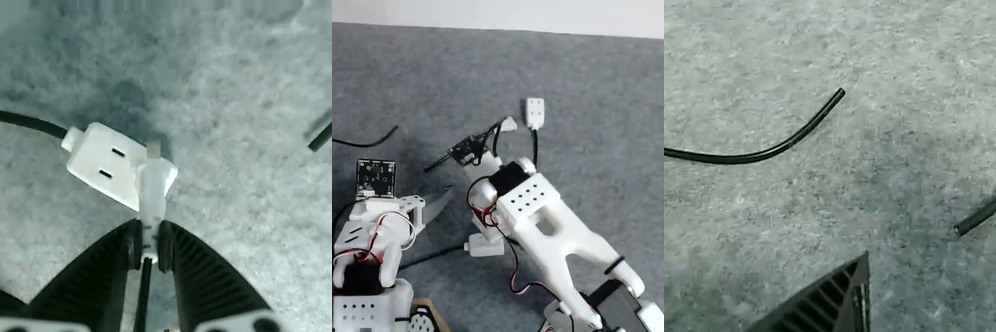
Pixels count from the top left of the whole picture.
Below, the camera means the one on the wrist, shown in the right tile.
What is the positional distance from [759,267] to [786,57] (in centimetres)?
12.4

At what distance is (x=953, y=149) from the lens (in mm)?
234

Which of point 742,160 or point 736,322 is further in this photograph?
point 742,160

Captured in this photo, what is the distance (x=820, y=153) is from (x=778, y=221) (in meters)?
0.04

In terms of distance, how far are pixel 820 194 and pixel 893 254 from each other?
4.6 centimetres

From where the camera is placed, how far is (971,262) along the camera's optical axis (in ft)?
0.66

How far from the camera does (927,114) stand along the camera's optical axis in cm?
24.8

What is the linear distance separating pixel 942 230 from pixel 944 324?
0.134 feet

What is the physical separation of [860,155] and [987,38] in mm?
98

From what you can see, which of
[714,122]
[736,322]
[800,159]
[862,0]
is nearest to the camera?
[736,322]

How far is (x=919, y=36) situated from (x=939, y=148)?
0.08m

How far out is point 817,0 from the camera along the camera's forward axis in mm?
312

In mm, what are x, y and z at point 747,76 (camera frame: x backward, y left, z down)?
(-286, 44, -48)

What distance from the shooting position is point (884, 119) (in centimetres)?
25.2

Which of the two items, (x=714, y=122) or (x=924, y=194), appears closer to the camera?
(x=924, y=194)

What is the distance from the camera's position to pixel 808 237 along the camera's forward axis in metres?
0.22

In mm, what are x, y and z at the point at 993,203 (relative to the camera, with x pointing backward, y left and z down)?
(-212, -70, 16)

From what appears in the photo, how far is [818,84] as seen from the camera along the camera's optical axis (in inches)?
10.76

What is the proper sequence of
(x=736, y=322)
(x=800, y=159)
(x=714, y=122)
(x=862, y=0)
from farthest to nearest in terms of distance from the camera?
(x=862, y=0) > (x=714, y=122) > (x=800, y=159) > (x=736, y=322)

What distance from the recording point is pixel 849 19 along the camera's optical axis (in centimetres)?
29.7

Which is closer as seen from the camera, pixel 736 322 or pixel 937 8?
pixel 736 322

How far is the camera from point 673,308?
8.54 inches

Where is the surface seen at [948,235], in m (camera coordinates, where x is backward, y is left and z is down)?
(-0.210, -0.050, 0.029)
